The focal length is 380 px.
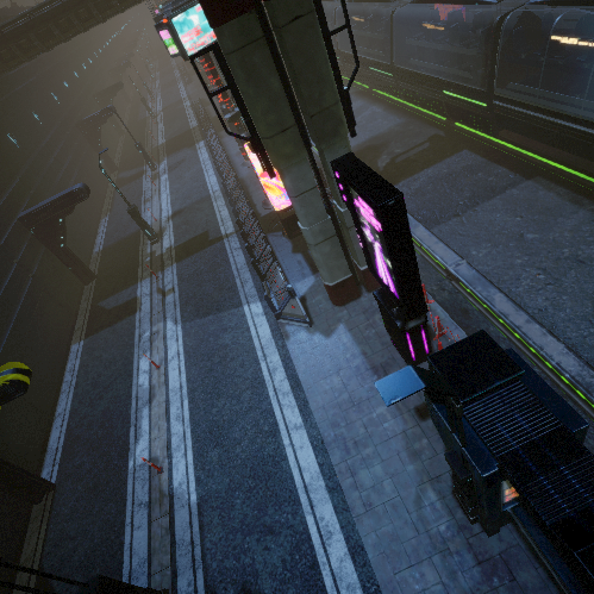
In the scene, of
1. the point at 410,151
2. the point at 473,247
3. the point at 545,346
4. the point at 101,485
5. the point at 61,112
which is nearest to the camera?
the point at 545,346

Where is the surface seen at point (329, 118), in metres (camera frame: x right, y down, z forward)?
(0.79, -4.49, 9.31)

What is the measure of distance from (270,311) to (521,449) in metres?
10.1

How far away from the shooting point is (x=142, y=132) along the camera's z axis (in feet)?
135

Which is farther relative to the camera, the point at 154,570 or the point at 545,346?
the point at 545,346

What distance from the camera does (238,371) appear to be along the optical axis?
43.7ft

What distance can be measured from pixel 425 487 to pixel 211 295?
11.1m

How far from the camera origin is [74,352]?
57.2 feet

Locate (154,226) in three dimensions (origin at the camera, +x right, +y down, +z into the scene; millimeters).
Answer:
(-9036, -4480, 23481)

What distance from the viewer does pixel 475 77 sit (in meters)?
18.6

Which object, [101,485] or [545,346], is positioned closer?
[545,346]

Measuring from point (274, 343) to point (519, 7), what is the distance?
15601 millimetres

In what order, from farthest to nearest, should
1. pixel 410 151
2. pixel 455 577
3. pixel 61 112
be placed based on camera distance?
pixel 61 112
pixel 410 151
pixel 455 577

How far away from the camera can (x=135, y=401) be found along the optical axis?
14074 mm

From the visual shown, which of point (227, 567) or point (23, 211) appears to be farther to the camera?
point (23, 211)

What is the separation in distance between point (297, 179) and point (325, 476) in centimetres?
779

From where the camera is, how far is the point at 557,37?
39.5 ft

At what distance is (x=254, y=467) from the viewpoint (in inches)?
428

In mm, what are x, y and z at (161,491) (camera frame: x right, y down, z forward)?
(-3969, 5603, 11328)

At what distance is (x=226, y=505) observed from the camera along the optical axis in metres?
10.4

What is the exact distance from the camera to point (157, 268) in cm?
1989

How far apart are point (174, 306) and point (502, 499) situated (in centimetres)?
1391

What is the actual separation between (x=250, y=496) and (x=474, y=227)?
501 inches
